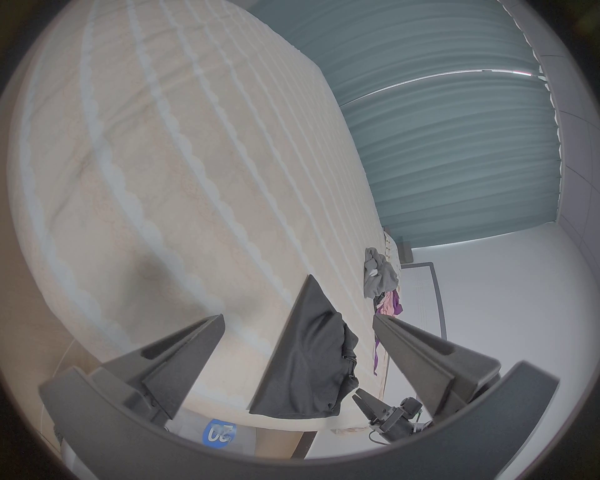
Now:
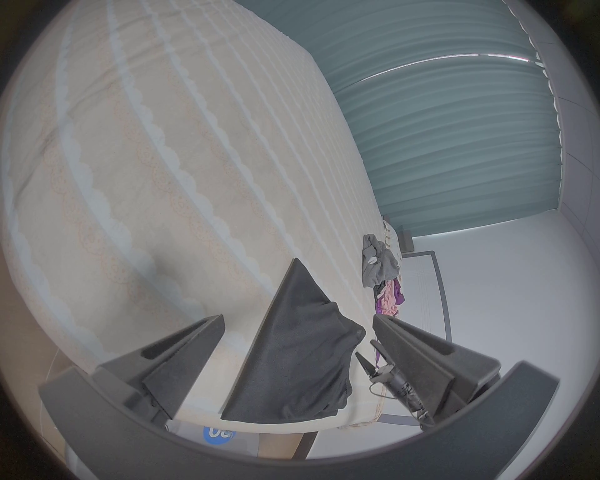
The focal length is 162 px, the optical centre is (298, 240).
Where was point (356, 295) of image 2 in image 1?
[358, 306]
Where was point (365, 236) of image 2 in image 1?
[367, 249]
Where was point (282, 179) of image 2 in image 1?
[300, 203]
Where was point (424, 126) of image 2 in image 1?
[426, 141]
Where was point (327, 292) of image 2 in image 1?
[334, 304]
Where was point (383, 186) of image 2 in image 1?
[384, 199]
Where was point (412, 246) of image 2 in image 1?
[411, 257]
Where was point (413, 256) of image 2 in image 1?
[412, 267]
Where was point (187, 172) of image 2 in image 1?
[225, 203]
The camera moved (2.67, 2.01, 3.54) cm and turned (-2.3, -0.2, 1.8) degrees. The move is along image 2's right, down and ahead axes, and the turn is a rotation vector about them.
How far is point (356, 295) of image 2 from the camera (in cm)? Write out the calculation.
Match in image 1: (358, 306)
Lens distortion: small
Without the rotation = (358, 306) rotated by (2.3, 0.2, -1.8) degrees = (360, 297)
Disparity in x = 360 - 356 = 4 px, too small to triangulate
Depth ≈ 47.0 cm
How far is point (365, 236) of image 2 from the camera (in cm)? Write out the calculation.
Match in image 1: (367, 249)
Lens distortion: small
Without the rotation = (367, 249) rotated by (2.3, 0.2, -1.8) degrees = (368, 240)
Disparity in y = 240 - 236 = 4 px, too small to triangulate
Depth ≈ 64.3 cm
